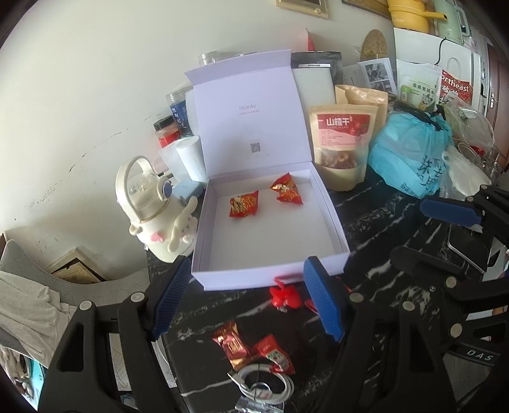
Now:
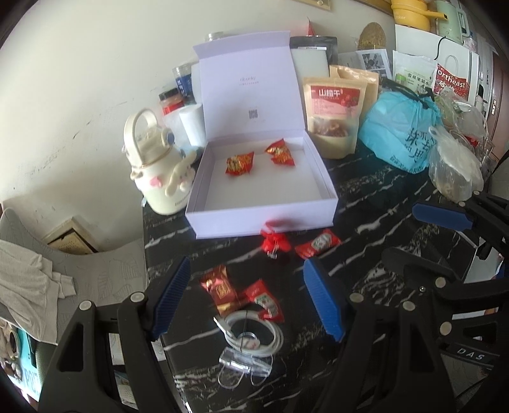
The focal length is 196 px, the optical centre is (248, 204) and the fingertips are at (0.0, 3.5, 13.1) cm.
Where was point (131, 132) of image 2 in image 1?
[123, 186]
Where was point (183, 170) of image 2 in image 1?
[185, 223]
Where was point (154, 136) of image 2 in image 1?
[149, 188]
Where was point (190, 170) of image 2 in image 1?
[192, 220]
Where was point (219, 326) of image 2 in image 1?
[234, 380]
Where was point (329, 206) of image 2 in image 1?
[340, 258]
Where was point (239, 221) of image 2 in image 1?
[247, 278]
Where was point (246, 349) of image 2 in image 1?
[259, 399]
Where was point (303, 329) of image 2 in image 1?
[312, 377]
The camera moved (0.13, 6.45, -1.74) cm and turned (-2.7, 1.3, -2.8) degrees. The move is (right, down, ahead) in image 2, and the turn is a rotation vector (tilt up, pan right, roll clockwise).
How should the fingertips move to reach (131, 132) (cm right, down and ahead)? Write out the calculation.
Match in image 1: (123, 186)
Lens distortion: too large to triangulate
Estimated depth ≈ 22.4 cm
Right of the camera ≈ -16.2 cm
Down from the camera ≈ -10.0 cm
From the fingertips = (right, down, depth) - fingertips = (-16.2, -10.0, 22.4) - (0.0, 3.5, 13.1) = (-16.2, -13.5, 9.3) cm
Between the fingers? no
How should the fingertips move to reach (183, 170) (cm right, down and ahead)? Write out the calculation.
Match in image 1: (185, 223)
Lens distortion: small
Without the rotation = (185, 223) rotated by (2.7, -1.3, 2.8) degrees = (180, 211)
Parallax in y = 211 - 170 = 41 px
Pixels from centre = 211 - 204 = 7 px
Depth = (focal length × move down - pixels from centre × move ahead) / parallax = (196 × 6.45 - 7 × (-1.74)) / 41 = (1264.2 - (-12.18)) / 41 = 1276.38 / 41 = 31.1 cm
Right of the camera ≈ -10.7 cm
Down from the camera ≈ -5.6 cm
From the fingertips = (right, down, depth) - fingertips = (-10.7, -5.6, 31.1) - (0.0, 3.5, 13.1) = (-10.7, -9.1, 18.0) cm
Between the fingers? no
